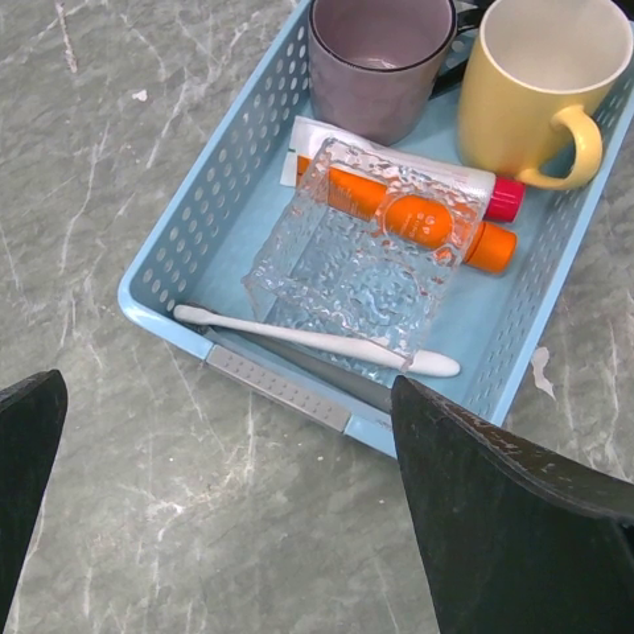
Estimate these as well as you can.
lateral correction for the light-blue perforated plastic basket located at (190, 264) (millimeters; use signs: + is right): -35
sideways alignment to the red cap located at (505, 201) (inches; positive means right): 6.7
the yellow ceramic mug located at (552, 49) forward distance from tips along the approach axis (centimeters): 25.5
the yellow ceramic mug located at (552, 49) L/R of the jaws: right
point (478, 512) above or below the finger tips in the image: below
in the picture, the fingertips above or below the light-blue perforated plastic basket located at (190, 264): below
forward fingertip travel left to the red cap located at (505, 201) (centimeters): 21.2
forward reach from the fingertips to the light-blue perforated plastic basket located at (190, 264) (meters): 0.187
